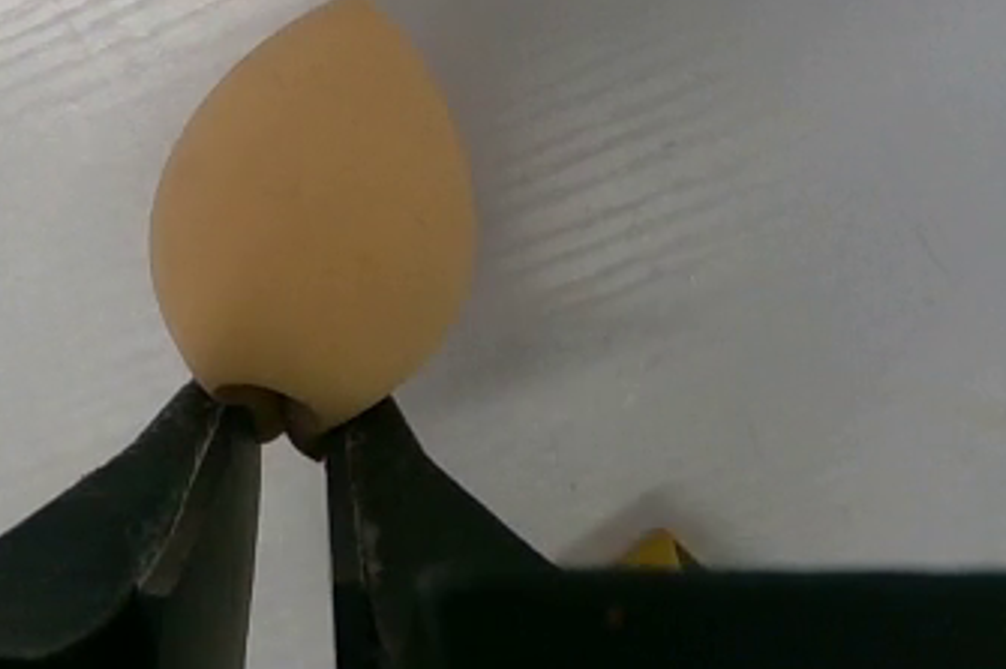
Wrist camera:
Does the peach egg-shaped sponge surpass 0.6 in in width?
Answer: yes
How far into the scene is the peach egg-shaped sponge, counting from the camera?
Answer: Around 5.0 in.
